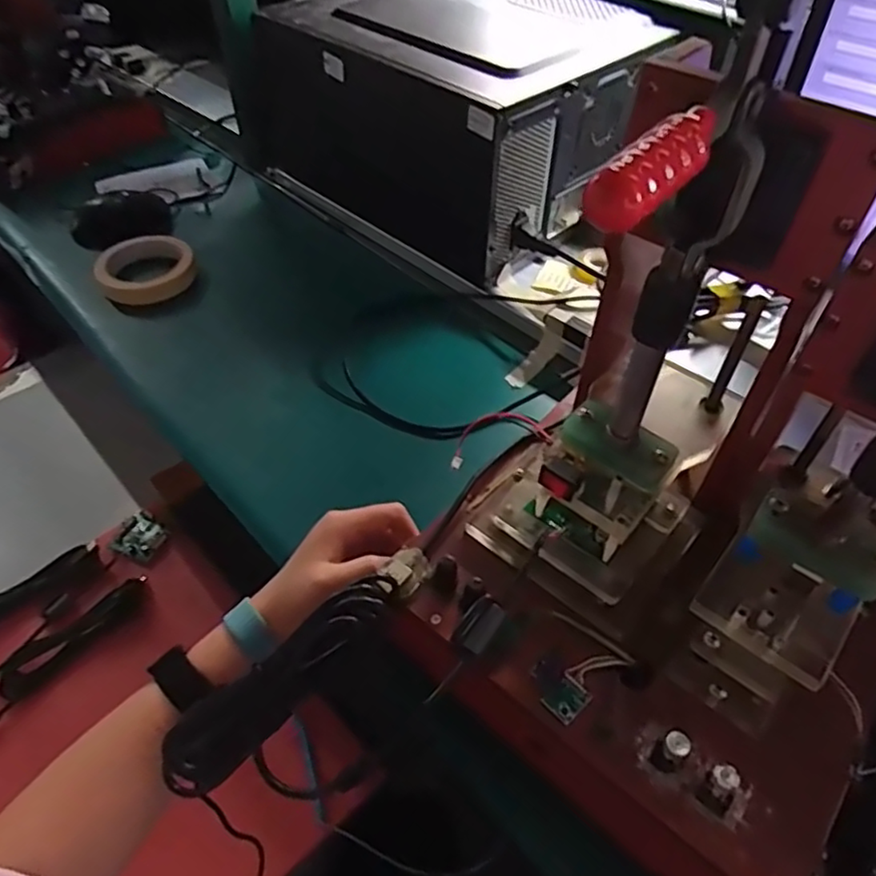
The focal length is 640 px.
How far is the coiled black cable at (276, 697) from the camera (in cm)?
35.8
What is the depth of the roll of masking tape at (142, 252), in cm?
69.5
